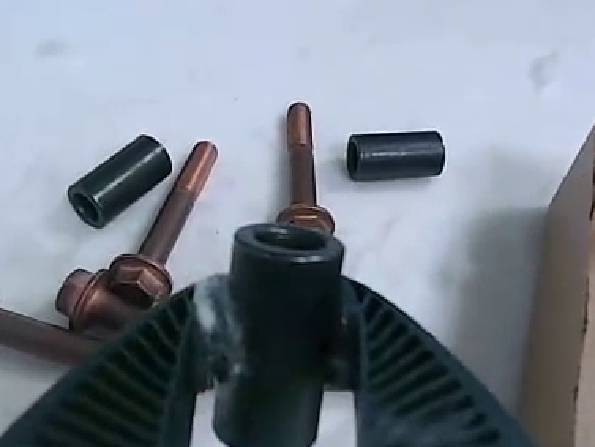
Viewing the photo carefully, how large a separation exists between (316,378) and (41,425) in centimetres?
4.7

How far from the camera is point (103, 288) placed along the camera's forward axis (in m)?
0.217

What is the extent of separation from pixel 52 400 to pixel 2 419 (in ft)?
0.374

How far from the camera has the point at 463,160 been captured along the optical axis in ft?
0.972

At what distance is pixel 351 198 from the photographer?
271mm

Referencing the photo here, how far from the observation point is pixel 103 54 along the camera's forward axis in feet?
1.026

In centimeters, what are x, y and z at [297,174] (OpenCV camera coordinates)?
(0.0, -1.8, 26.2)

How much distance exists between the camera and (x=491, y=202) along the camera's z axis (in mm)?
281

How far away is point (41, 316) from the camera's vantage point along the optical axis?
221 mm

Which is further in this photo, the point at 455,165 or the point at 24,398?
the point at 455,165

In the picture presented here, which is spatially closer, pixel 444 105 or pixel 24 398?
pixel 24 398

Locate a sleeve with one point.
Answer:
[288,364]

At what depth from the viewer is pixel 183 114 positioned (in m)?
0.292

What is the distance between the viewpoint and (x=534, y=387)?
0.213m

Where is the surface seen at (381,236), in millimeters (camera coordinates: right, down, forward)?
(31, 5, 261)

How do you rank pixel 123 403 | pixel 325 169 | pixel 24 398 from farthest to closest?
pixel 325 169 > pixel 24 398 > pixel 123 403

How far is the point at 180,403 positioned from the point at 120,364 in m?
0.011

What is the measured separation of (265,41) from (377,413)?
0.264m
